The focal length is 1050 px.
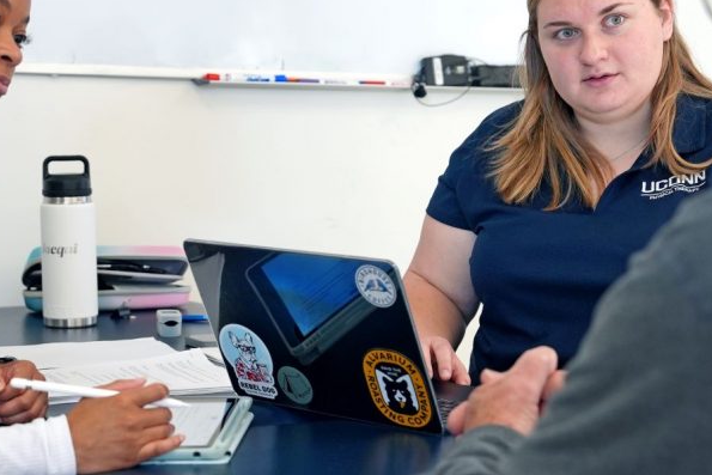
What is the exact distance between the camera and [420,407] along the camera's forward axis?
114cm

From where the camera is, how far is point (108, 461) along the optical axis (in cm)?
102

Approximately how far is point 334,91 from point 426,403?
1.61 m

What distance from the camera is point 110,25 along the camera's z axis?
7.82ft

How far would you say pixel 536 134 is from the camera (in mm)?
1756

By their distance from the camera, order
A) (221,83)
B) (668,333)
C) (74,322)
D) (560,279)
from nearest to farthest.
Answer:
1. (668,333)
2. (560,279)
3. (74,322)
4. (221,83)

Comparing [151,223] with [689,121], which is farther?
[151,223]

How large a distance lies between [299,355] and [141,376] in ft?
1.00

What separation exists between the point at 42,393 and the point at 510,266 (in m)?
0.73

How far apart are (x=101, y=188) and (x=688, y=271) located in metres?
2.06

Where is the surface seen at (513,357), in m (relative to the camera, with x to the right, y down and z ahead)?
(0.24, 0.18, 1.62)

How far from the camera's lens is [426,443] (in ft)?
3.64

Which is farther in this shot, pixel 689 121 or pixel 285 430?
pixel 689 121

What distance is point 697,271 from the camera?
54cm

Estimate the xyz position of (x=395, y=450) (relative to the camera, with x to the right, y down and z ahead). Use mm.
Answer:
(40, 218, 1083)

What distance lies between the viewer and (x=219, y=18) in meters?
2.49

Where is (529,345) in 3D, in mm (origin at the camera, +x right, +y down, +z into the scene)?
(264, 164, 1609)

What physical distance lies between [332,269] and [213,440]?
0.22m

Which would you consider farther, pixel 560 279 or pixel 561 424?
pixel 560 279

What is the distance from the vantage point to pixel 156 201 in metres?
2.50

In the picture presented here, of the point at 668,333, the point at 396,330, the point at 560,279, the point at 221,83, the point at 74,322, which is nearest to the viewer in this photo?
the point at 668,333

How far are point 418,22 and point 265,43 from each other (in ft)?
1.39

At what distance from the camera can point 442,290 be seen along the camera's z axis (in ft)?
5.96
